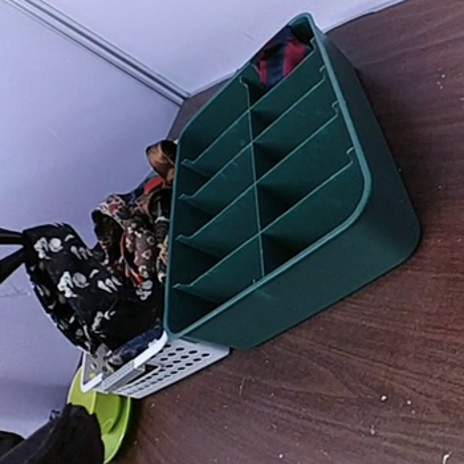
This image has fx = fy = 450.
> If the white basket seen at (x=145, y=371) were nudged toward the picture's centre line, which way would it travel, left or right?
right
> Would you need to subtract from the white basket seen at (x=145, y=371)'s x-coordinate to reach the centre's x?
no
